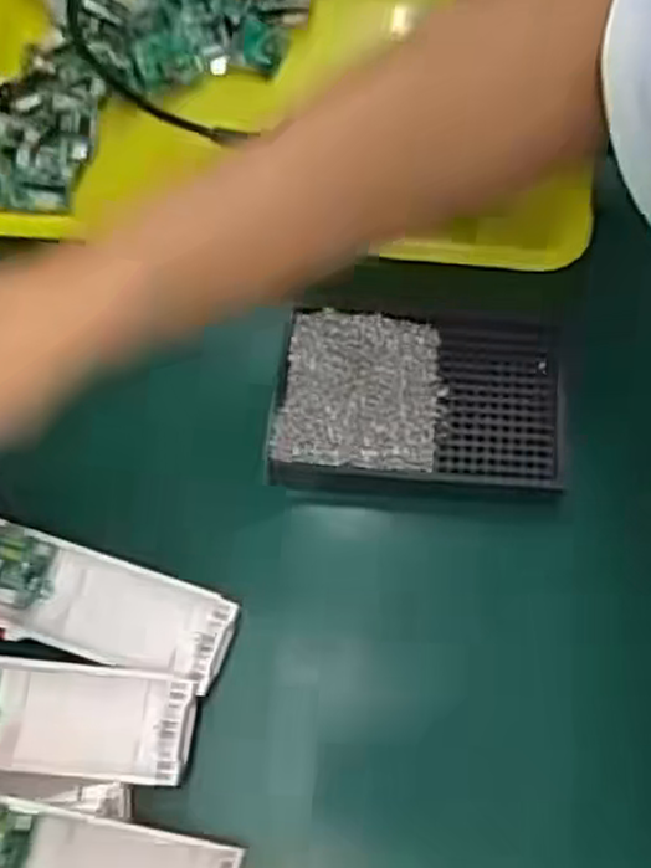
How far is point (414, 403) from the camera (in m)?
0.44
